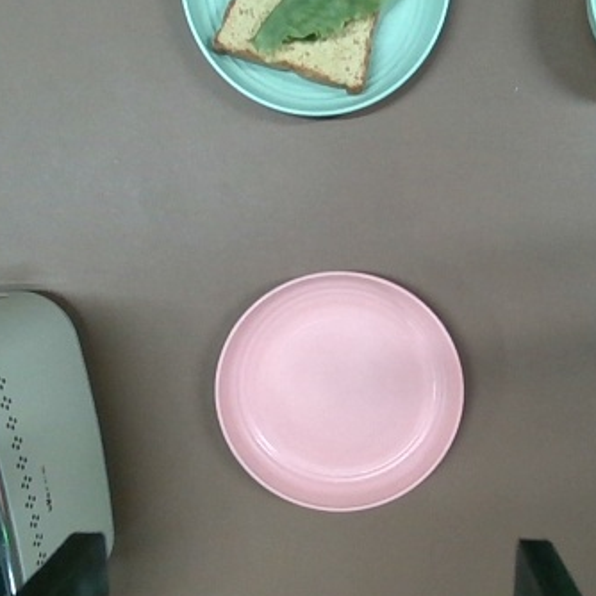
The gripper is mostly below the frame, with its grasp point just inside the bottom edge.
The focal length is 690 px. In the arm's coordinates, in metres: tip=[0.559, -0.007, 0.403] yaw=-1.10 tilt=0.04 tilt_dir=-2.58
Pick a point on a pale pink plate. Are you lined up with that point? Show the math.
Pale pink plate: pixel (341, 393)
Where the gripper would land: (343, 330)
Offset right in the picture ≈ -0.002 m
Offset up in the picture ≈ -0.053 m
Picture right, in the arm's axes = (cos(yaw), sin(yaw)) = (cos(-1.10), sin(-1.10)) = (0.454, -0.891)
Picture up, in the arm's axes = (-sin(yaw), cos(yaw)) = (0.891, 0.454)
Move = offset right * picture right + offset up * picture up = -0.002 * (0.454, -0.891) + (-0.053) * (0.891, 0.454) = (-0.048, -0.022) m
Goal = tip + move = (0.559, -0.007) + (-0.048, -0.022) = (0.511, -0.029) m
Distance to move = sqrt((-0.048)^2 + (-0.022)^2) = 0.053 m
Lined up (within 0.02 m)? 0.053 >= 0.02, so no
